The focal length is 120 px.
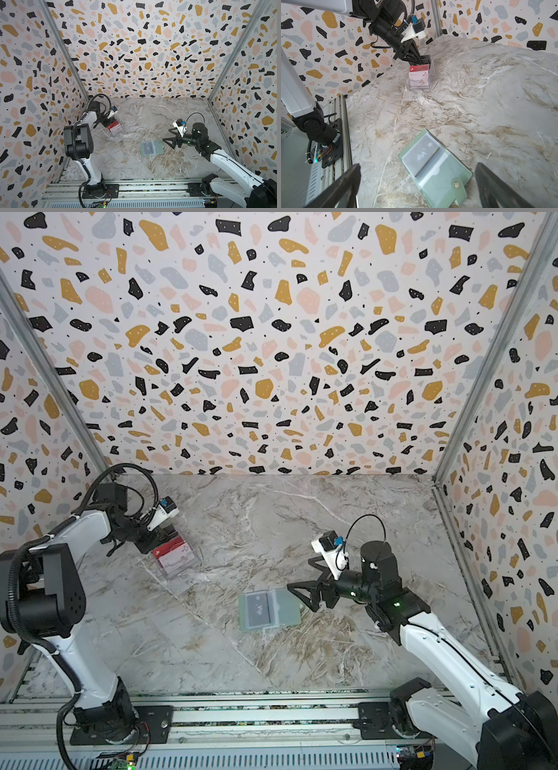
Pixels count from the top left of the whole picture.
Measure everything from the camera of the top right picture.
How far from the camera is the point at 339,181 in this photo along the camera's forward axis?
7.2 centimetres

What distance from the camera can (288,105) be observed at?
12.22 inches

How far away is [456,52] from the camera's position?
0.57 metres

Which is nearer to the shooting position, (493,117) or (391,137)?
(493,117)

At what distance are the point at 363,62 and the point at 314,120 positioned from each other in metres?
0.41

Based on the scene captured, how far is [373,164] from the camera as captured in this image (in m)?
0.33

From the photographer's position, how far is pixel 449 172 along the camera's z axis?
0.842ft

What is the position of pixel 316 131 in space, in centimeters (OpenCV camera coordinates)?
(-32.7, 8.0, 36.4)

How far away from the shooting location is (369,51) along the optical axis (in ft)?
2.13

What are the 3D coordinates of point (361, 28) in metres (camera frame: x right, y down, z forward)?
(-0.294, -0.363, 0.586)

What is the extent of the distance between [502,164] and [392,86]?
1.565 feet

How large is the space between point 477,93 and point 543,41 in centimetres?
29.2

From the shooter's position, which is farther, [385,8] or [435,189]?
[385,8]

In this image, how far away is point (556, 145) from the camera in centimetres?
23.4

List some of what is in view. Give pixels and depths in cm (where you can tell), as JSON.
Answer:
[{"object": "clear box", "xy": [432, 72]}, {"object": "white-pink card", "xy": [419, 74], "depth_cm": 46.3}]

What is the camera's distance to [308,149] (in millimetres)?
449

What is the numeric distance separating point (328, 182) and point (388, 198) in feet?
0.67
